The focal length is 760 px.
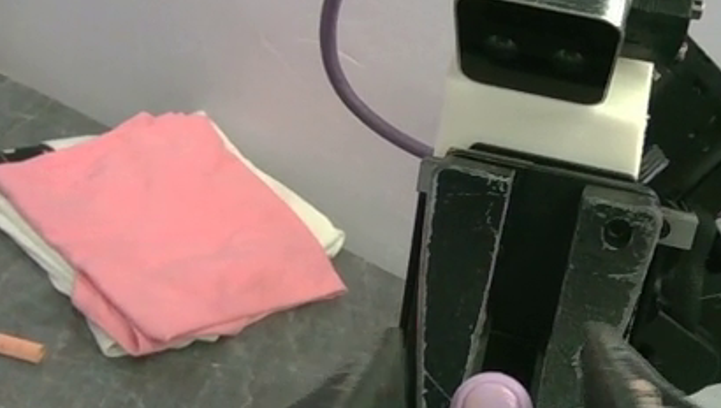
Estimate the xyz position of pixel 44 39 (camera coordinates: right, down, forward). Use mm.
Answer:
(-309, -163, 841)

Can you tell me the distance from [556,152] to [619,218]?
34 mm

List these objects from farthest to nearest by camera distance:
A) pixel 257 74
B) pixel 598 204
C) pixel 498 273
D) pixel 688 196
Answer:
pixel 257 74
pixel 688 196
pixel 498 273
pixel 598 204

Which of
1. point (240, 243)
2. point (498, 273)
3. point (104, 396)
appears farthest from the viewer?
point (240, 243)

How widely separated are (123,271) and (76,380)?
0.291ft

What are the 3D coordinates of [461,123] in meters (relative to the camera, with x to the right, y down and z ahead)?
(0.030, -0.023, 0.219)

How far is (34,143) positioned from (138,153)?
105 mm

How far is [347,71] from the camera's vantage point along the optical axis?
741 mm

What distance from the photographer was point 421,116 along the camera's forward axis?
732mm

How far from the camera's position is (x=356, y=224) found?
0.803 metres

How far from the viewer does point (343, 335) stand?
66.6 cm

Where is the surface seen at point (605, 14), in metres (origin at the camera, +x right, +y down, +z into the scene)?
(0.058, -0.045, 0.174)

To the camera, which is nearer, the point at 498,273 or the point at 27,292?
the point at 498,273

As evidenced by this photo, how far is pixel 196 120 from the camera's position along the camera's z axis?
75.8 centimetres

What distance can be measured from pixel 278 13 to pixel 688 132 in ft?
1.759

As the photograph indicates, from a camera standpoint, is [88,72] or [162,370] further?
[88,72]

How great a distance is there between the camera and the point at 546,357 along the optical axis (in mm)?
190

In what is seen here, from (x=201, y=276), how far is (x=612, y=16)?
19.25 inches

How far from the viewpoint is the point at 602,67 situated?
0.622ft

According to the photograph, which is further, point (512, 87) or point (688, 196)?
point (688, 196)

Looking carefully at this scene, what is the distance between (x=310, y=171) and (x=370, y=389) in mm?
695

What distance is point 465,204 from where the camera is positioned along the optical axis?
19.8 cm

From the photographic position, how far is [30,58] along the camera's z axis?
33.68 inches
